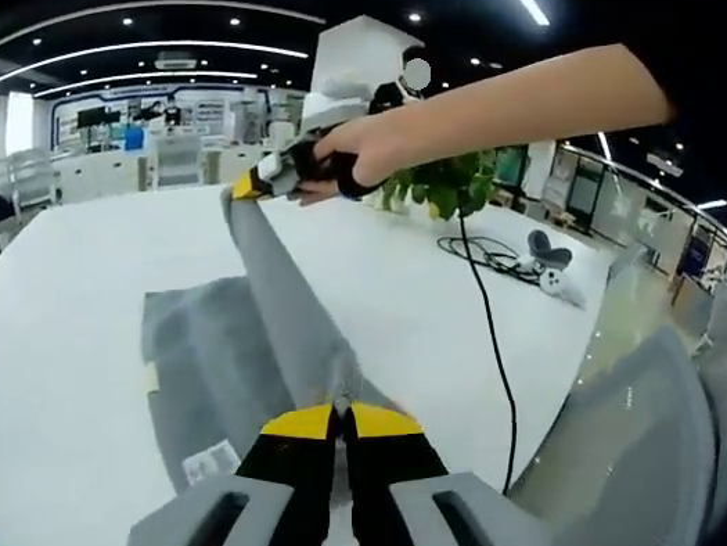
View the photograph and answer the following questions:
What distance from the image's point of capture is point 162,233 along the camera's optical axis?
1.773 ft

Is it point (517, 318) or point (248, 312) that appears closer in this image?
point (248, 312)

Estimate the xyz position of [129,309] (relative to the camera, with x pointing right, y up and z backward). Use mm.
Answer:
(-321, -51, -308)

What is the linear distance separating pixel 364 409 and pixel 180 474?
18.8 centimetres

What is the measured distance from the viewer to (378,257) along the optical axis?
0.620 metres

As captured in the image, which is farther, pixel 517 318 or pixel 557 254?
pixel 557 254

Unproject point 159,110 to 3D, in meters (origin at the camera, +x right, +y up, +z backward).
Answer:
(-4.042, 3.264, -4.144)

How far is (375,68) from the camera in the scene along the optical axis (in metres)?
2.973

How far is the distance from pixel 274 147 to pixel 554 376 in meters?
3.097

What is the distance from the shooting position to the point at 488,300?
0.516m

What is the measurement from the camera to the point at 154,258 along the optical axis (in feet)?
1.450

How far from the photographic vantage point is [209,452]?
0.608 ft

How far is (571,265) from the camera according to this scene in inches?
35.08

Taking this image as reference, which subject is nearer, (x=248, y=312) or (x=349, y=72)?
(x=349, y=72)

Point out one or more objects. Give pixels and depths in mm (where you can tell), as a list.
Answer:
- grey towel (218, 358): 285 mm
- black cable (495, 338)
- bench (45, 351)

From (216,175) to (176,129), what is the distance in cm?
95.4

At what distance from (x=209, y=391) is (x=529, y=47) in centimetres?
466.9

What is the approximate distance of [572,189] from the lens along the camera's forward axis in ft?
16.755
